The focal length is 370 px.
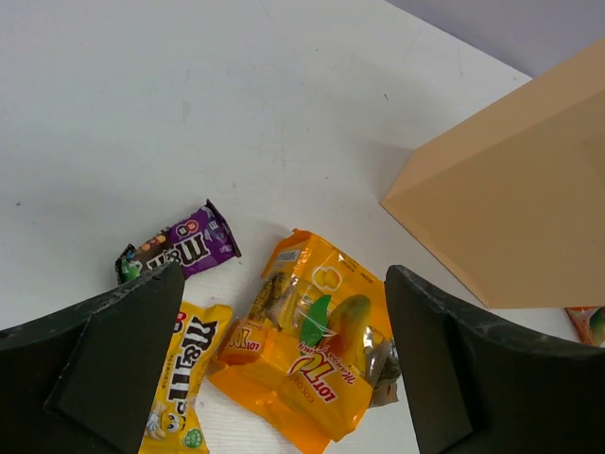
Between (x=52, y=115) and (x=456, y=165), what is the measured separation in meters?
0.375

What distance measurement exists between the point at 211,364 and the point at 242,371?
0.135 feet

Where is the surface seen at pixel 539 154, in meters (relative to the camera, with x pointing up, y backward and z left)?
(0.060, -0.292, -0.194)

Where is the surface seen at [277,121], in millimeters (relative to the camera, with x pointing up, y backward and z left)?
(125, -426, 21)

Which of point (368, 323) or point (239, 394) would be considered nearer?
point (239, 394)

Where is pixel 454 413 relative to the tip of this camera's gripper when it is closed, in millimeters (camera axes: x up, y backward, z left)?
(-25, 65, -42)

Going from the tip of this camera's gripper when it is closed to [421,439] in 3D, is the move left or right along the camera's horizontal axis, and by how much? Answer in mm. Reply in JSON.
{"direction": "right", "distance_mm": 42}

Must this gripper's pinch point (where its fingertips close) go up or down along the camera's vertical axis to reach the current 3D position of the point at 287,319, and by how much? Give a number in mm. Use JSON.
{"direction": "down", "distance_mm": 57}

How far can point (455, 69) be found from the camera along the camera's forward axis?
0.585 meters

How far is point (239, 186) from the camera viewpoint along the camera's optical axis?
1.278 feet

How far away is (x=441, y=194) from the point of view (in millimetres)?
384

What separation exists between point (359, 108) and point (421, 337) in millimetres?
423

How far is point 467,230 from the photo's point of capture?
0.400 metres

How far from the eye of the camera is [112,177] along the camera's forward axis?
0.341 m

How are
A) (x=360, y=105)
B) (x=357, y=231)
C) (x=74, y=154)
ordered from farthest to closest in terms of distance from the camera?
(x=360, y=105) → (x=357, y=231) → (x=74, y=154)

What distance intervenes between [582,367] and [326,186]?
1.285 ft

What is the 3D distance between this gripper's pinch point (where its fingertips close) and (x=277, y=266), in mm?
194

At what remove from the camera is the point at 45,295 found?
0.299 metres

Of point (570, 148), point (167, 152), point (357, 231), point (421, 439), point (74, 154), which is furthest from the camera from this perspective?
point (357, 231)

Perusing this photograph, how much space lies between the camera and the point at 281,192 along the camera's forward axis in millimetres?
407

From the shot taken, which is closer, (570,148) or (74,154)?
(570,148)

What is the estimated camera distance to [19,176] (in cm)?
31.2

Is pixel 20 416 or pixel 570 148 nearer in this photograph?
pixel 20 416

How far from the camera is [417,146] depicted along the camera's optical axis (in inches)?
19.96

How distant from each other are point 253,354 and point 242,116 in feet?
0.828

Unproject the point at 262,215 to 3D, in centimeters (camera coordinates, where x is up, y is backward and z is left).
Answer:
(1.6, -39.2, 3.5)

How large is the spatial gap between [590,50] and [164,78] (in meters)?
0.387
